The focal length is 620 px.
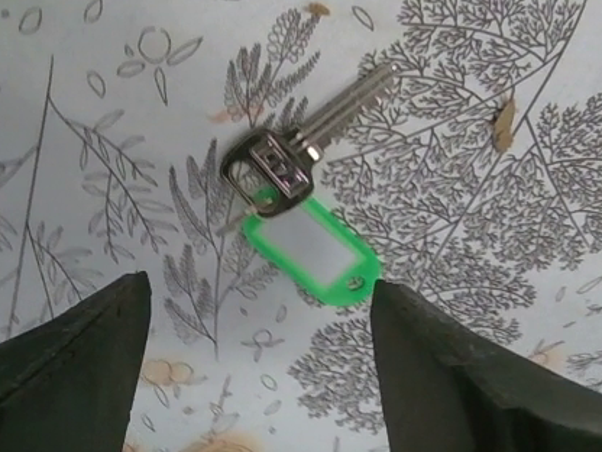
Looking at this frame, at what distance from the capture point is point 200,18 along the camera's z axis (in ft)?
0.485

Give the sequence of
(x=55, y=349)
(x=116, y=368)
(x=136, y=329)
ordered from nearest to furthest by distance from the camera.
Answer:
(x=55, y=349) → (x=116, y=368) → (x=136, y=329)

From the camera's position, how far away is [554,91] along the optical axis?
0.556ft

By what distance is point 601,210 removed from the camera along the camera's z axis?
191 mm

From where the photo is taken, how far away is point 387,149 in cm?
17.2

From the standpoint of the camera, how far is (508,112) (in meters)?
0.170

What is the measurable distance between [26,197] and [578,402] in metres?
0.142

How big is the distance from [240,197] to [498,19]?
8.1 centimetres

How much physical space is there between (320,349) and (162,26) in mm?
113

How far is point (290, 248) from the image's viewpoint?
18.2cm

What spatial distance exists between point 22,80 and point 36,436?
0.100 meters

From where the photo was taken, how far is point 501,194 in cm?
18.4

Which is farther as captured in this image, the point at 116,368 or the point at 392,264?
the point at 392,264

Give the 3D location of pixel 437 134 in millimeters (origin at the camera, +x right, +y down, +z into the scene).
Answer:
(37, -25, 171)

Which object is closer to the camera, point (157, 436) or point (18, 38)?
point (18, 38)

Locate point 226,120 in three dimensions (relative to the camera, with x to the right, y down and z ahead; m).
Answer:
(-0.020, -0.027, 0.162)

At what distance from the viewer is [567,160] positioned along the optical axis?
18.1 cm

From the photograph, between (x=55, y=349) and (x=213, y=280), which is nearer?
(x=55, y=349)

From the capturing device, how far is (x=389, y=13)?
153mm

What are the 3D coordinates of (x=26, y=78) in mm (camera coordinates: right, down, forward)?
(-68, -36, 149)

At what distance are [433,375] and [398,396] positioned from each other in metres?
0.025

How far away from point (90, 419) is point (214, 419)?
0.383ft

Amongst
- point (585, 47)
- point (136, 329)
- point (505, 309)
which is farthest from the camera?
point (505, 309)
